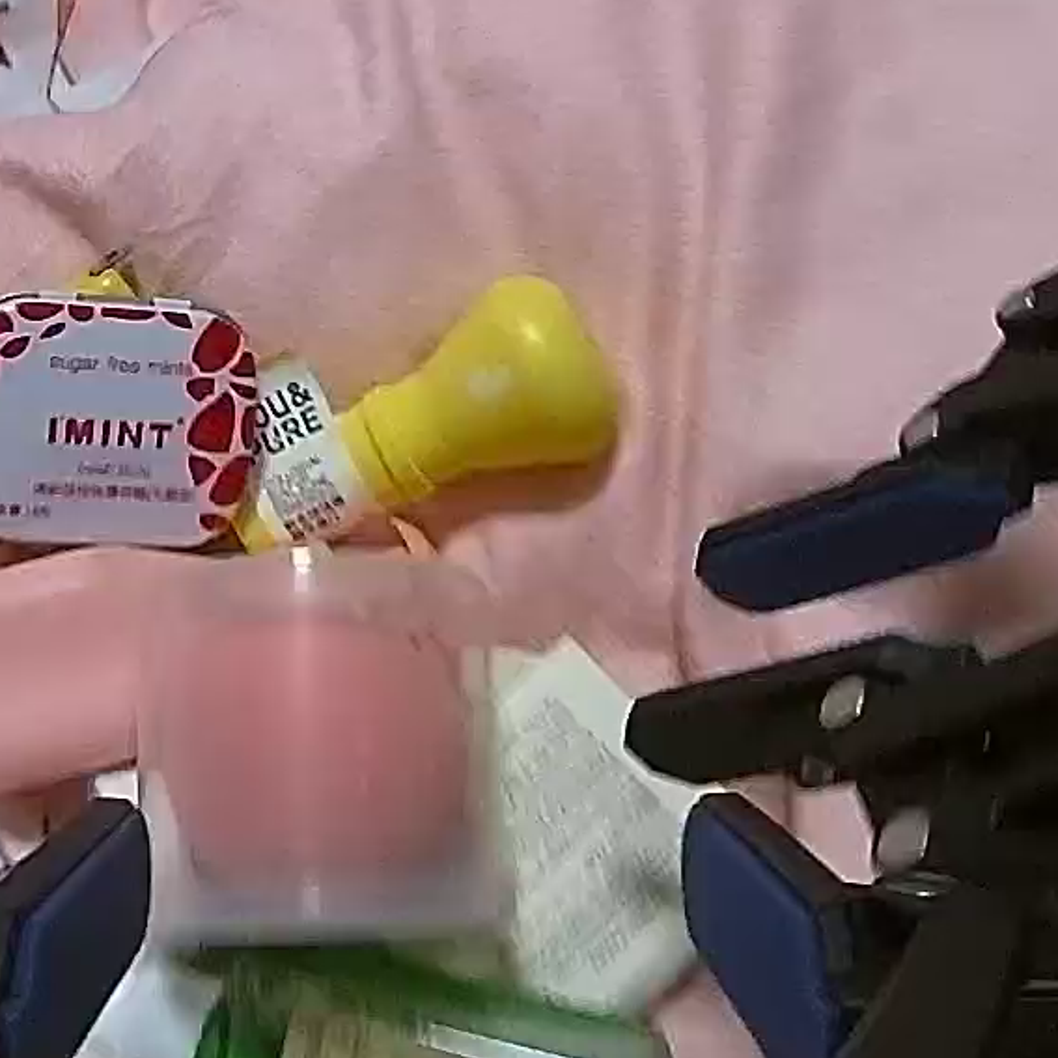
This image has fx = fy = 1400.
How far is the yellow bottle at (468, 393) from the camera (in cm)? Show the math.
True span ≈ 6.9 cm
Edges: (266, 453), (600, 354)
Apparent span = √((600 − 266)² + (453 − 354)²) = 348 px
Depth = focal length × true span / apparent span = 1400 × 6.9 / 348 = 27.8 cm
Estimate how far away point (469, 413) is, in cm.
26.6
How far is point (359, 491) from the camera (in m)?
0.276
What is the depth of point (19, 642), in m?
0.247
